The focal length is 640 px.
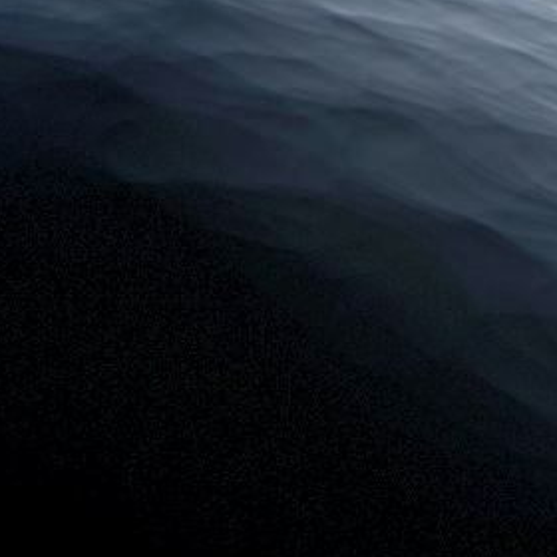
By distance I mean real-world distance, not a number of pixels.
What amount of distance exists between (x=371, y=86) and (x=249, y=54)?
192 inches

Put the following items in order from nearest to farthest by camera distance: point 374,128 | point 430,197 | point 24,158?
point 24,158 → point 430,197 → point 374,128

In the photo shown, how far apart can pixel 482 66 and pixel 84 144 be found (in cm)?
2247

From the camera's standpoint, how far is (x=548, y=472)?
44.3ft

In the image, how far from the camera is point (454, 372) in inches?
583

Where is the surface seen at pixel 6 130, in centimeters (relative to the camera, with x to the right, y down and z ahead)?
(-702, -385, 1570)

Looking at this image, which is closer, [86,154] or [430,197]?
[86,154]

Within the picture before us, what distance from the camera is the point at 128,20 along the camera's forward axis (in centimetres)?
2357

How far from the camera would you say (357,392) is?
13.2 meters

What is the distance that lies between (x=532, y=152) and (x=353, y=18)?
1115 cm

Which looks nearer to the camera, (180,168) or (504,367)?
(504,367)

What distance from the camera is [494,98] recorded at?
29830 mm

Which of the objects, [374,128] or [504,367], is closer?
[504,367]

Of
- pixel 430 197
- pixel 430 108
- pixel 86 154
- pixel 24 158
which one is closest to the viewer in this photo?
pixel 24 158

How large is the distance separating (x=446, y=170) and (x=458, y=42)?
47.9 feet

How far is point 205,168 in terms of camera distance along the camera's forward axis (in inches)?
696

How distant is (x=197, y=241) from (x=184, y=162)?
136 inches

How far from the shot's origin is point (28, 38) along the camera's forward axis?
19844 millimetres

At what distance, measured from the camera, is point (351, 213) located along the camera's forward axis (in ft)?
60.6

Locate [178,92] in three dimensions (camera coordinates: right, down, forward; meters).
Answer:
(-3.32, -5.91, 20.59)

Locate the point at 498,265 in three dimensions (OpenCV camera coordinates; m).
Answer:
(5.78, -0.28, 19.14)

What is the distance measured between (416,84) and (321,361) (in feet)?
59.2

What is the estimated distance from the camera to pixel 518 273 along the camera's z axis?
19.2m
